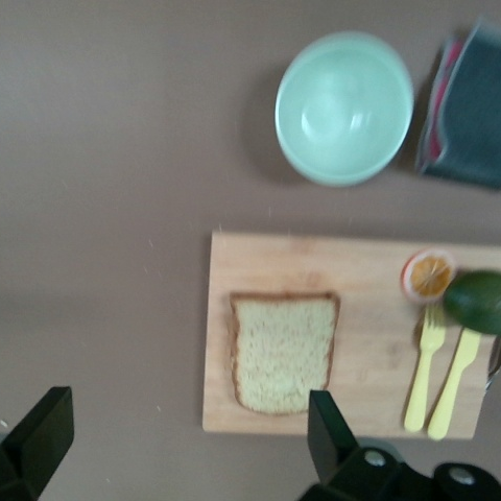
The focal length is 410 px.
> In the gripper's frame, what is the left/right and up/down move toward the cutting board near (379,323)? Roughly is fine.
Right: 188 millimetres, down: 50 millimetres
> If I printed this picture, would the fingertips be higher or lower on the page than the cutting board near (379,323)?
Lower
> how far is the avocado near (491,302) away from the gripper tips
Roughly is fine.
Roughly 342 millimetres
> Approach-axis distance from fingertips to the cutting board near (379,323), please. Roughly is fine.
Roughly 273 millimetres
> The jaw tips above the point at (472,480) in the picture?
Yes
